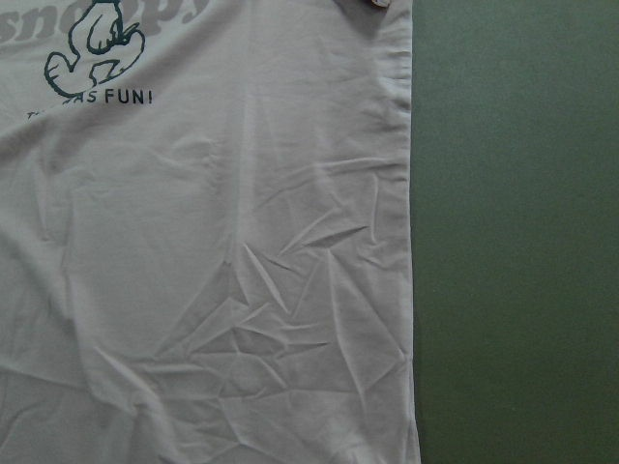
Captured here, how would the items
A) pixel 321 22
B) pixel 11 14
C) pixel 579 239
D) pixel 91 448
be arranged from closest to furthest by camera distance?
pixel 579 239
pixel 91 448
pixel 321 22
pixel 11 14

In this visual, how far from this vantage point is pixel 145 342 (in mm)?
288

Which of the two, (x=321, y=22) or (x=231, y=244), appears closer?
(x=231, y=244)

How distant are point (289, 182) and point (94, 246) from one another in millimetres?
144

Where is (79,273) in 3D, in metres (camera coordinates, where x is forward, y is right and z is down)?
(0.309, -0.159, 0.029)

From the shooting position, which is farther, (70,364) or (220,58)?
(220,58)

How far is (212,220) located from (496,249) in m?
0.18

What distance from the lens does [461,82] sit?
0.958ft

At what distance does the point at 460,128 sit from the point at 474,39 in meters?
0.07

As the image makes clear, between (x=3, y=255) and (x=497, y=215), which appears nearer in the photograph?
(x=497, y=215)

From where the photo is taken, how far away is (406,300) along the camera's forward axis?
0.870 ft

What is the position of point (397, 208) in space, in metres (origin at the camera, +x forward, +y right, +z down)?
(0.280, 0.054, -0.014)

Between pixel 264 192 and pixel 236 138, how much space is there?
4.6 cm

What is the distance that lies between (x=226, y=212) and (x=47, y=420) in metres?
0.18

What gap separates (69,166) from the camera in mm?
331

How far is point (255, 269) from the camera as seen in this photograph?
11.29 inches

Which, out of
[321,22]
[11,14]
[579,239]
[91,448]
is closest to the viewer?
[579,239]

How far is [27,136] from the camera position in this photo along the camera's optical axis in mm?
344

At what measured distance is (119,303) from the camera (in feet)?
0.98

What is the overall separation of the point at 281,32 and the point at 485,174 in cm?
17.7

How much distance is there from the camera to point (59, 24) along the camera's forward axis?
36.8cm

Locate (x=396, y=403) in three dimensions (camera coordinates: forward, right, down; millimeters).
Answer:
(252, 48, 98)

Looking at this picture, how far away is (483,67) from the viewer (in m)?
0.29
